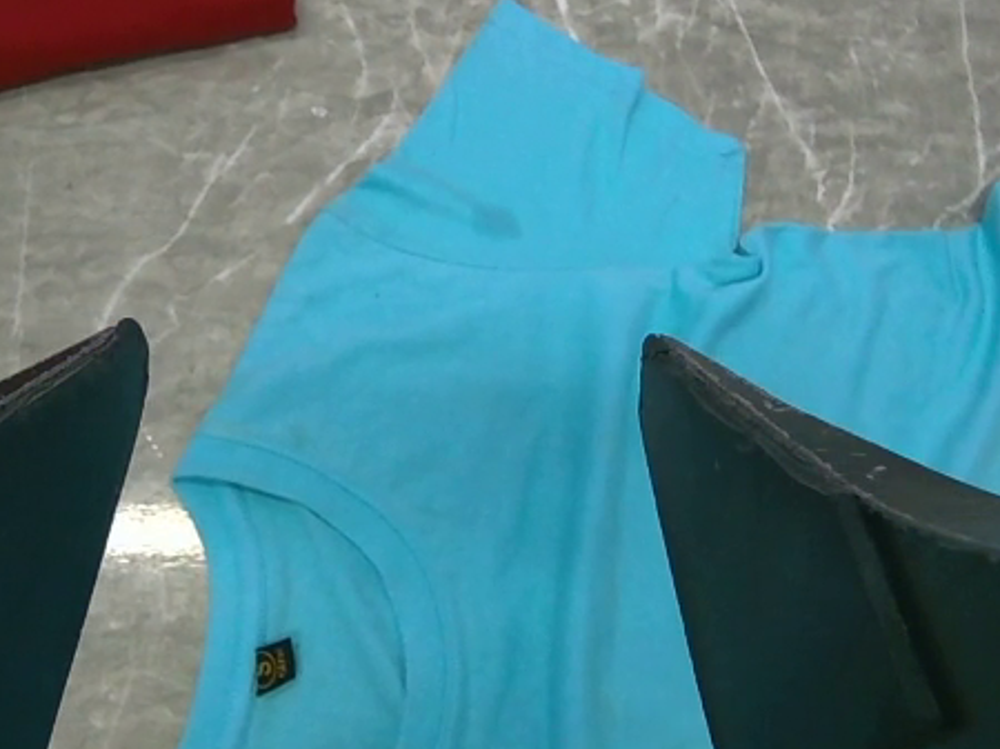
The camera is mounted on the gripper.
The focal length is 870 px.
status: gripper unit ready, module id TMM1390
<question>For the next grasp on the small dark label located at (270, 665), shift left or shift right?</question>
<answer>left</answer>
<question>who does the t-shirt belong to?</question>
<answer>i can't tell who owns it from a photo.</answer>
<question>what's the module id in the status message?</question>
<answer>TMM1390</answer>
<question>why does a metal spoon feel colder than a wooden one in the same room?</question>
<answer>metal conducts heat away from your hand faster than wood does.</answer>
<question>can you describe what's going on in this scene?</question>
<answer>a light blue t-shirt is lying on a grey, marble-look surface with white veins. two dark gripper fingers reach in from the left and right, and part of something red shows in the top left corner.</answer>
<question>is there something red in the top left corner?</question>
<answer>yes, there is</answer>
